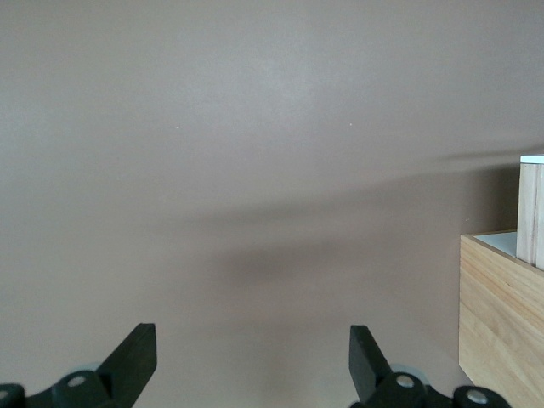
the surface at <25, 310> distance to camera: 58.5 cm.
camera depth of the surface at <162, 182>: 53.7 cm.
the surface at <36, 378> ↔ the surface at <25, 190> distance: 36.0 cm.
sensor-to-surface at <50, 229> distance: 55.3 cm.
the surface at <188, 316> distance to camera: 58.8 cm.
